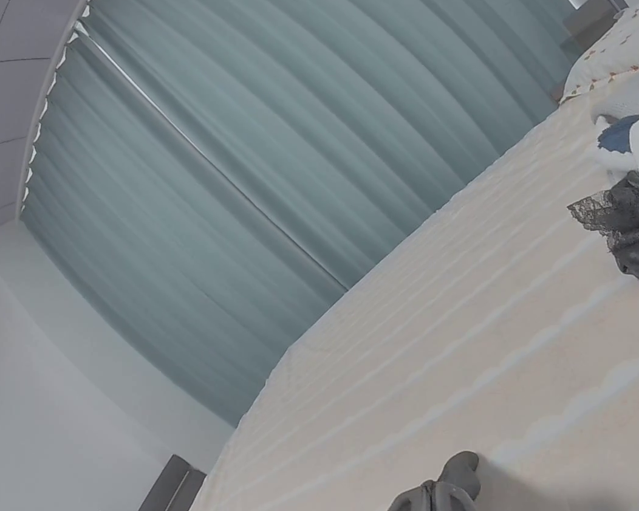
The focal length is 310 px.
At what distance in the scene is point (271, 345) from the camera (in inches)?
76.28

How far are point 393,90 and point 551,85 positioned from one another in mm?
688

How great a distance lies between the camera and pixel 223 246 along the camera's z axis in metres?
1.815

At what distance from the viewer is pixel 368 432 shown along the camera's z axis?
1.013 ft

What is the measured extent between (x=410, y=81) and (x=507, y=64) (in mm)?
420

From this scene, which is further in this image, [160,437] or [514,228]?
[160,437]

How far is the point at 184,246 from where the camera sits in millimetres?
1899

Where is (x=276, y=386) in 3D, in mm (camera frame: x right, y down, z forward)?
(-161, 429, 1027)

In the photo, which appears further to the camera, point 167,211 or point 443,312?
point 167,211

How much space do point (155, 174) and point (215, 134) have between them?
0.459m

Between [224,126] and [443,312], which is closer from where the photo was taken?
[443,312]

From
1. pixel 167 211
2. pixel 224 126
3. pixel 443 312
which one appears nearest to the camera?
pixel 443 312

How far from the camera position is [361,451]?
0.290m

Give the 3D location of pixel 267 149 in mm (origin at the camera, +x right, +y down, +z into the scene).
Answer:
(-262, -507, 1578)

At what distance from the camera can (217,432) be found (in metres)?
2.302

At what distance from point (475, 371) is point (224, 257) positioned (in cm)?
173.7

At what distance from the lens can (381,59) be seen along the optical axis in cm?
129.5

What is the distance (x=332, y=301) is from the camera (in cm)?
169.1

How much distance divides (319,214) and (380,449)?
1.375 m

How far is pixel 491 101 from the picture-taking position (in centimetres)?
118.2

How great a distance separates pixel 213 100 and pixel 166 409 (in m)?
2.050

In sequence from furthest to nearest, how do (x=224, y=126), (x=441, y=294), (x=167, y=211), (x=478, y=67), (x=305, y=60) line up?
(x=167, y=211), (x=224, y=126), (x=305, y=60), (x=478, y=67), (x=441, y=294)

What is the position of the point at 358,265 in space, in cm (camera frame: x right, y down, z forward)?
(19.3, 4.9, 158.7)
